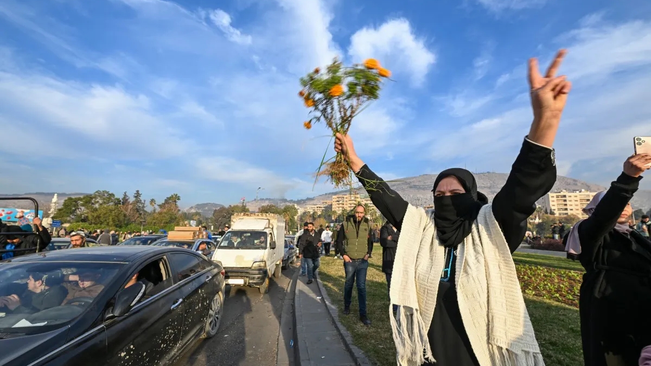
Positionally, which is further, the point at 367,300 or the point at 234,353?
the point at 367,300

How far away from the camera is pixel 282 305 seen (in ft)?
26.2

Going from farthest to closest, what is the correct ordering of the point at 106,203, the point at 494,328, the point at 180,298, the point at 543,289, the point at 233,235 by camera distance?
the point at 106,203 > the point at 233,235 > the point at 543,289 > the point at 180,298 > the point at 494,328

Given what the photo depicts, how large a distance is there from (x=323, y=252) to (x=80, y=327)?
21.7m

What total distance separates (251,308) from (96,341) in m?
5.26

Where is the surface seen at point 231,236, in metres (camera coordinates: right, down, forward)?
(-3.02, 1.72, 10.09)

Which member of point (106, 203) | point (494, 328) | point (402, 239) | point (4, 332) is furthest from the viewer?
point (106, 203)

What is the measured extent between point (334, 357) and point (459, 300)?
3.34 metres

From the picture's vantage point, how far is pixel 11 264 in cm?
336

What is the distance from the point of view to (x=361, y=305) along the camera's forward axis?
568cm

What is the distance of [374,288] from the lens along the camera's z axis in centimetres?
847

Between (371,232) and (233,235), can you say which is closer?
(371,232)

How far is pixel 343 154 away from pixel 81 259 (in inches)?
126

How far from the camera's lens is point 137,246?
4398mm

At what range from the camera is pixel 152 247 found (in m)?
4.43

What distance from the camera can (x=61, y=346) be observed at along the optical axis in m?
2.34

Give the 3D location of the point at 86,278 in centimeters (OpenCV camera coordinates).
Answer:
(-241, 96, 317)

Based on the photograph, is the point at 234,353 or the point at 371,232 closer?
the point at 234,353

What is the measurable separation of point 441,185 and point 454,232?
0.30 meters

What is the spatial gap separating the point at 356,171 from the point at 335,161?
453 mm

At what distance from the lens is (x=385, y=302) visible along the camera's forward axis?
6.95m

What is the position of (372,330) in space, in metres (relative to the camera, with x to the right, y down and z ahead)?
(0.78, 2.43, 5.18)

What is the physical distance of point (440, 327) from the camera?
1.72 m
